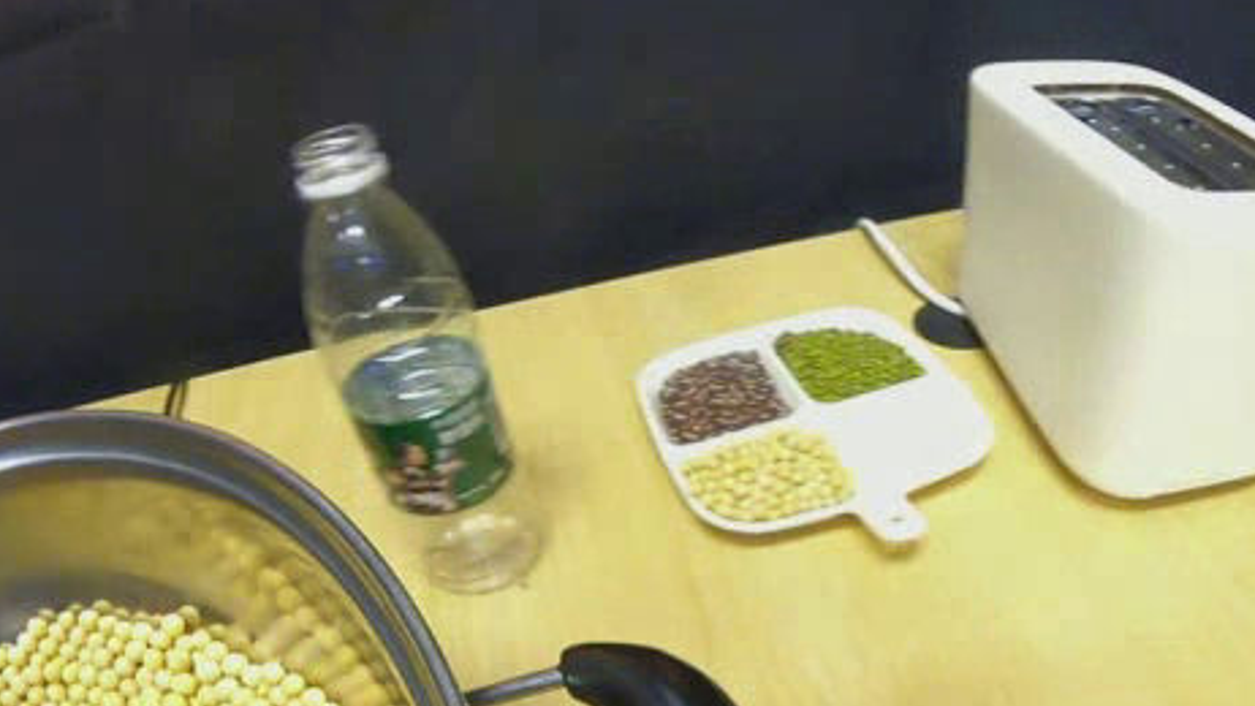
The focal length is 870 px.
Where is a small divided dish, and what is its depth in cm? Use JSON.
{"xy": [914, 430], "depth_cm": 38.1}
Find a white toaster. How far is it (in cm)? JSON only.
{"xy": [1155, 267], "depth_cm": 26.3}
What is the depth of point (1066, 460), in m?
0.343
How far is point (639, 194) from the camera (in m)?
0.612
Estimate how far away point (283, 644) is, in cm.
19.1
